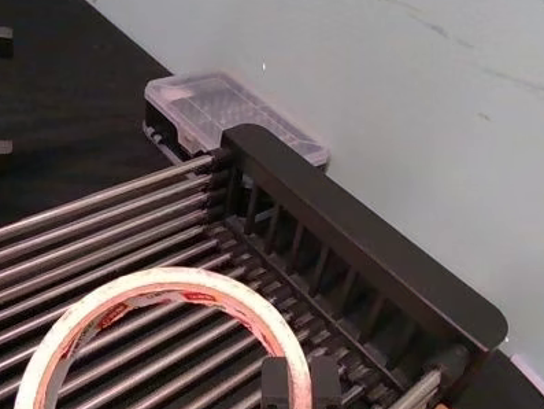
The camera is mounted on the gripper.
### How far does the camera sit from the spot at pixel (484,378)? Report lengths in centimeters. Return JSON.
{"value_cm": 34.9}

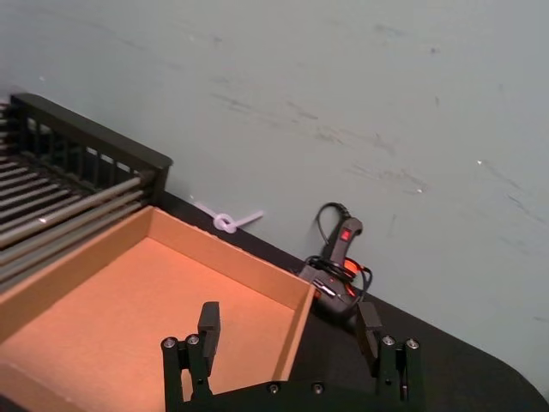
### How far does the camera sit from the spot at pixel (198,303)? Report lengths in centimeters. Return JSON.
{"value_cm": 32.9}

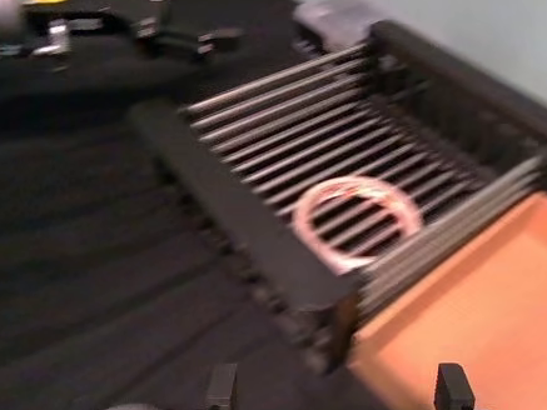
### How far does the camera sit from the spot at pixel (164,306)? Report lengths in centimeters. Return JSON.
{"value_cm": 34.5}

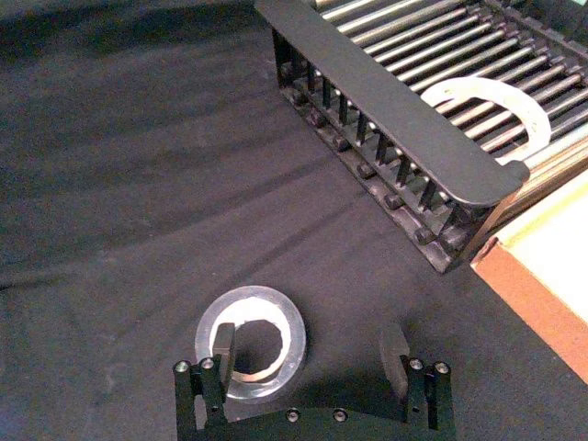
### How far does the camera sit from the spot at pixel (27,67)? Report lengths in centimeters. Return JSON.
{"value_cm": 38.1}

